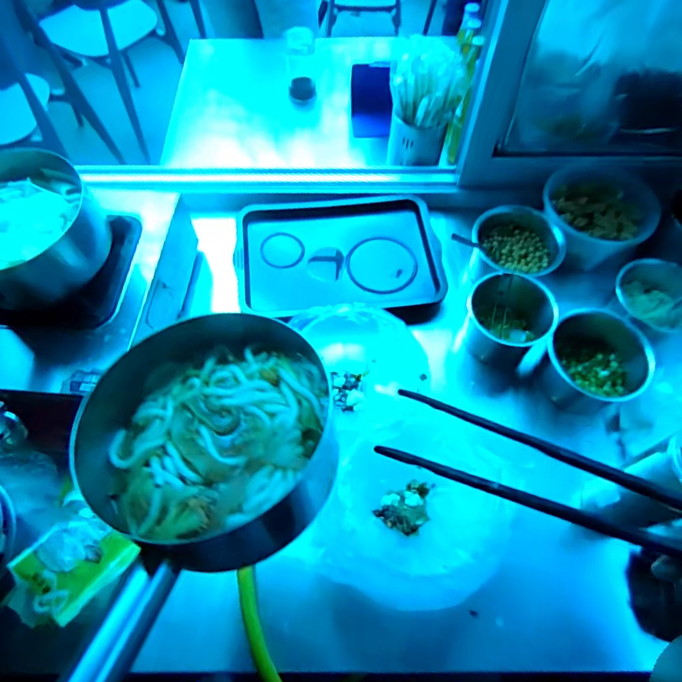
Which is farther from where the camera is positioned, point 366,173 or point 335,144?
point 335,144

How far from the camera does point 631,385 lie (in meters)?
0.643

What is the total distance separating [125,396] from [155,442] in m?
0.047

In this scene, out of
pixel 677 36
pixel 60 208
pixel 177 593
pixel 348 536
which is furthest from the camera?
pixel 677 36

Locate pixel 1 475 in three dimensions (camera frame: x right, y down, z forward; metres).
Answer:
(-0.430, 0.170, 0.607)

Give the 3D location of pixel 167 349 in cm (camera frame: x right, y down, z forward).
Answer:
(-14.8, 0.8, 41.1)

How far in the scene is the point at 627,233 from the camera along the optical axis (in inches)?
29.36

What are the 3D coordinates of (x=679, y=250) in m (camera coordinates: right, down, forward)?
(0.536, -0.144, 0.760)

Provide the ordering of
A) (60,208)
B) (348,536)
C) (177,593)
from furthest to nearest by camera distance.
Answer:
(177,593) → (60,208) → (348,536)

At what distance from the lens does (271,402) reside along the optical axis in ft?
1.234

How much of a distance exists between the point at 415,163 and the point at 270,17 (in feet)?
2.947

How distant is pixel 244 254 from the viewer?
75.2 cm

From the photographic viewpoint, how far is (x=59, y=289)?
0.582 m

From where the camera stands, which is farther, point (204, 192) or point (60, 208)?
point (204, 192)

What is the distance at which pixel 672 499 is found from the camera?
0.745ft

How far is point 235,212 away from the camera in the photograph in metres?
0.778

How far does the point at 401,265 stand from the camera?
776 millimetres

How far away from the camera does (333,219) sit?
828 millimetres

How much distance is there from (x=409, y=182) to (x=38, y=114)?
4.367 feet

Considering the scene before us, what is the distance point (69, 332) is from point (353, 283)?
0.404 metres

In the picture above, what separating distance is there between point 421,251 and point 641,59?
722 millimetres

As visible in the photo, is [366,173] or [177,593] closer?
[177,593]

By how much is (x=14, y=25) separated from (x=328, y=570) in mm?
1710
